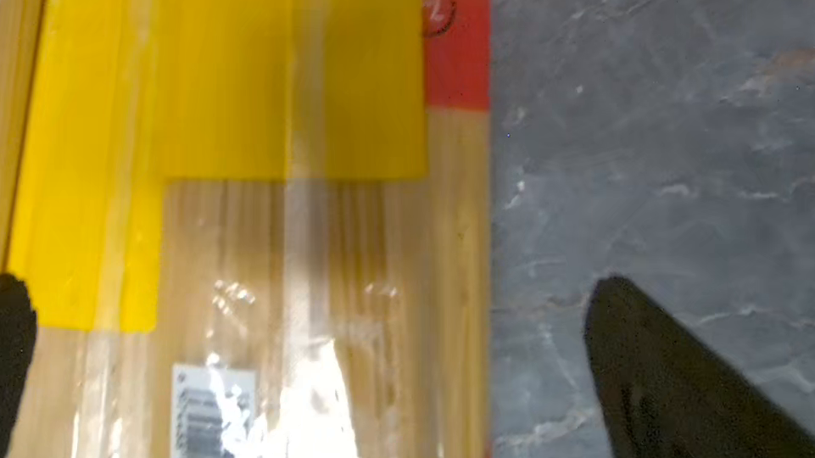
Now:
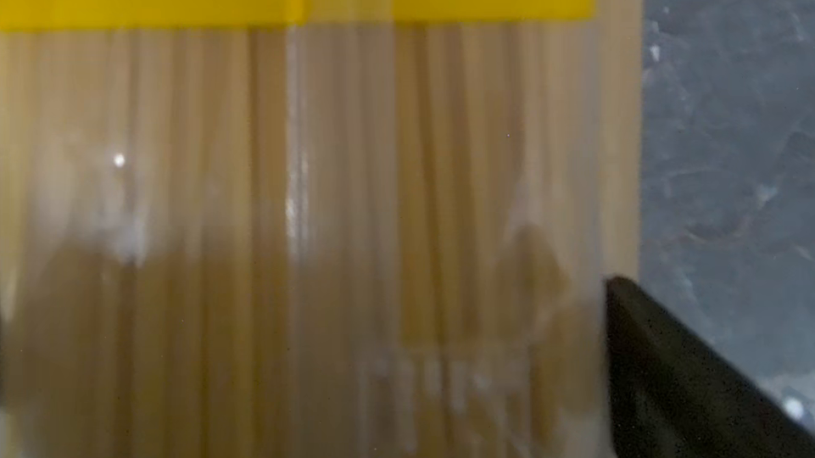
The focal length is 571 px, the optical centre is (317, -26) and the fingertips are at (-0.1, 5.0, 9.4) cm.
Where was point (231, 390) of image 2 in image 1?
[260, 334]
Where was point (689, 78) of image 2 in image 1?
[543, 202]
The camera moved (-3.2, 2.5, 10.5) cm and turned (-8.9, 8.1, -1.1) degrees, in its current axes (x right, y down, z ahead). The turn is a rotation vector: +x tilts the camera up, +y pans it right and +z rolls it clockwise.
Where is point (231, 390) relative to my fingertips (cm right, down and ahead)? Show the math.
Same point in image 1: (260, 334)
Lens distortion: small, but non-square pixels can throw off triangulation
Depth ≈ 6.6 cm
Right of the camera ≈ -1.0 cm
Down from the camera ≈ 4.5 cm
Offset = (right, down, depth) − fingertips = (-1.0, 4.5, 6.6) − (-0.1, 5.0, 9.4) = (-0.9, -0.5, -2.8) cm
If I closed now, would that point be between the fingertips? maybe
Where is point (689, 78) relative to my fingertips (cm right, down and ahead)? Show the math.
Same point in image 1: (543, 202)
Lens distortion: small
Without the rotation = (543, 202) rotated by (8.9, -8.1, 1.1) degrees = (443, 100)
Disparity in x = 443 − 689 = -246 px
Pixels from centre = 443 − 317 = 126 px
Depth = (focal length × move right − pixels from centre × move ahead) / disparity = (571 × (-3.2) − 126 × 10.5) / (-246) = (-1827.2 − 1323) / (-246) = -3150.2 / (-246) = 12.8 cm
Right of the camera = (x − centre x) × depth / focal length = (689 − 317) × 12.8 / 571 = 8.3 cm
Down from the camera = (y − centre y) × depth / focal length = (78 − (-26)) × 12.8 / 571 = 2.3 cm
Offset = (right, down, depth) − fingertips = (8.3, 2.3, 12.8) − (-0.1, 5.0, 9.4) = (8.4, -2.7, 3.4) cm
If I closed now, would that point be between the fingertips? no
